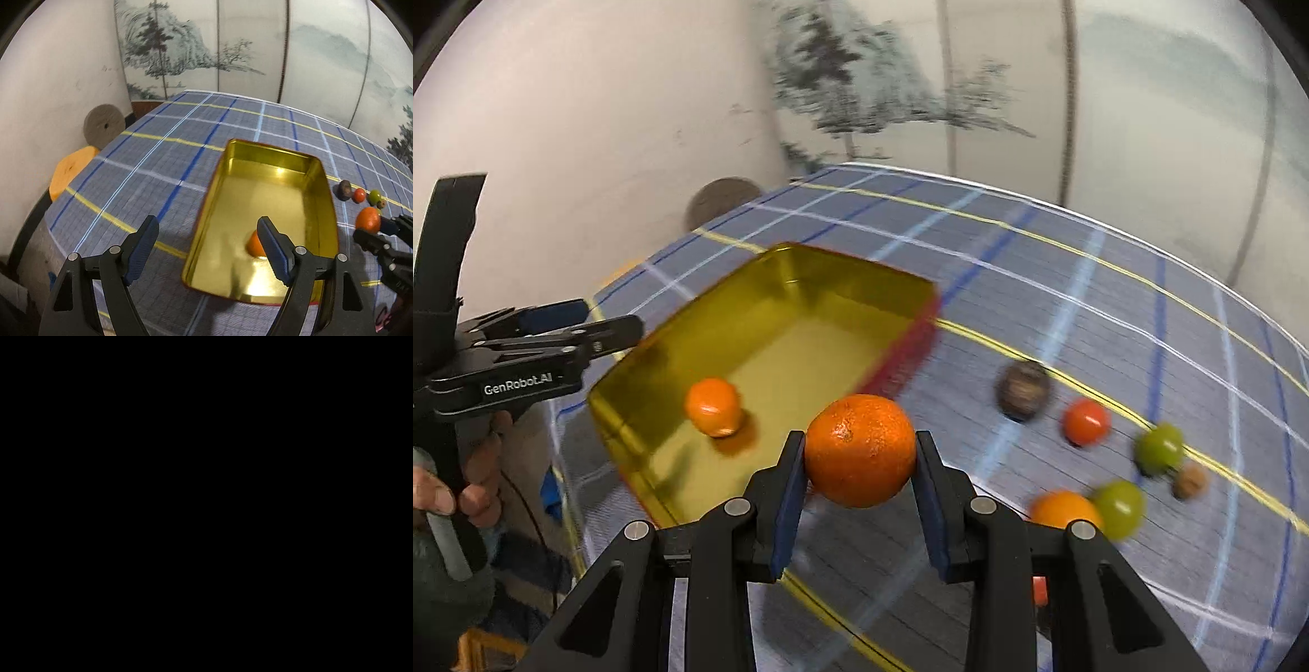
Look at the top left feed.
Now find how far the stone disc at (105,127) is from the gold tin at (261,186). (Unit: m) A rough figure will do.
1.53

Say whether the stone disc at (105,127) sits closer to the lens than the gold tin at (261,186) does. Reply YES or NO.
NO

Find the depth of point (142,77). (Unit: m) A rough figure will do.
1.20

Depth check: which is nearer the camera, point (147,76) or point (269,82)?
point (269,82)

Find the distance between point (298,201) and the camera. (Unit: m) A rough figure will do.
0.23

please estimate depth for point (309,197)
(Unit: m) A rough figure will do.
0.23

